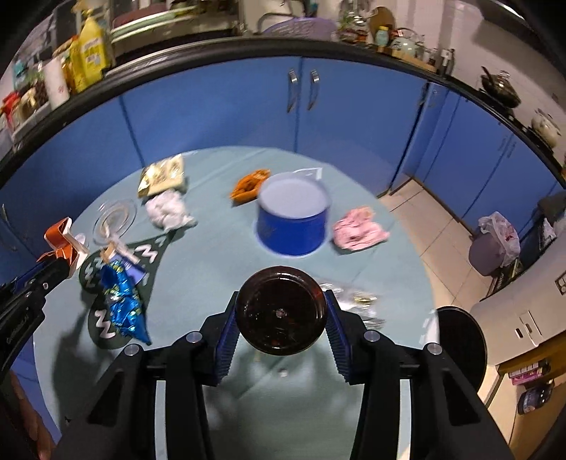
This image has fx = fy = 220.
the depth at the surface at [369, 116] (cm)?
61.2 centimetres

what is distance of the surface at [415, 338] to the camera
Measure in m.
0.168 metres

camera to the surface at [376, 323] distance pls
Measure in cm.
17.9 centimetres

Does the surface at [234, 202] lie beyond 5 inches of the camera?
yes

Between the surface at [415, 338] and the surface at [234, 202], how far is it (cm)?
26.1 centimetres

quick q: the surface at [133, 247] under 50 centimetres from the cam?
yes

